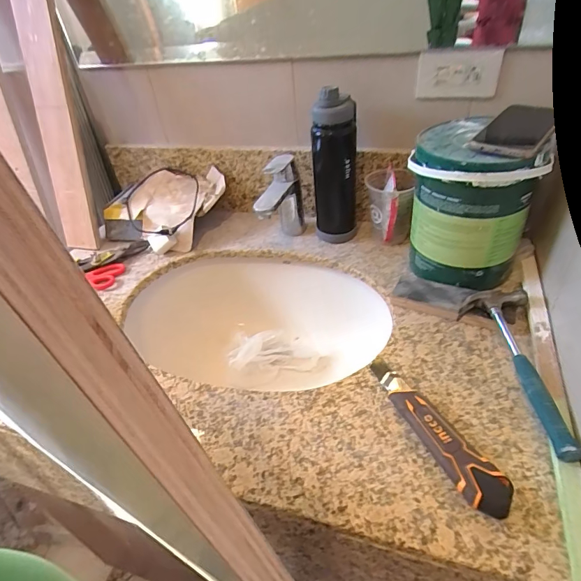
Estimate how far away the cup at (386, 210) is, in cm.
74.4
